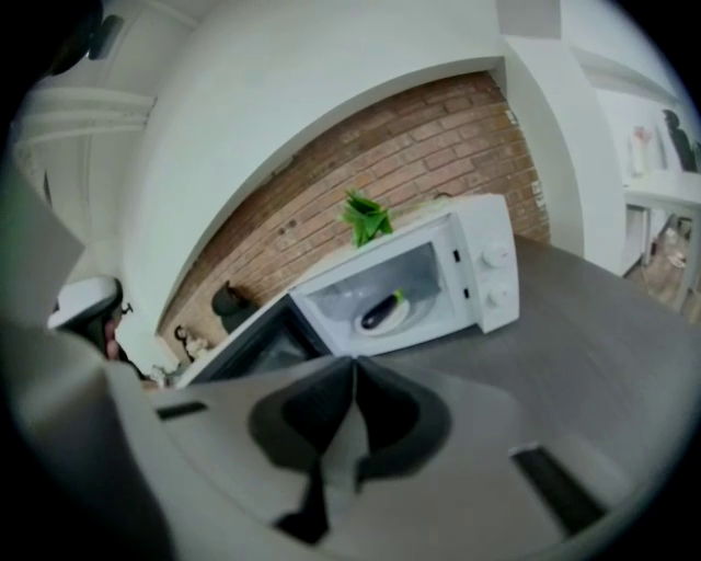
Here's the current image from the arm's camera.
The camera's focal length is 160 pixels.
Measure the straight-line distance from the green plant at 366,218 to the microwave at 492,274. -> 243 millimeters.
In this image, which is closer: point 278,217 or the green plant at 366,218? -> The green plant at 366,218.
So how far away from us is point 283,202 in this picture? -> 645 millimeters.
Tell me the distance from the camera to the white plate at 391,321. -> 394 millimeters.
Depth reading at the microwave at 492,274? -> 216 millimeters.
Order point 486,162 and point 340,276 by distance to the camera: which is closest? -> Point 340,276.
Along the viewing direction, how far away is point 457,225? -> 217 millimeters.
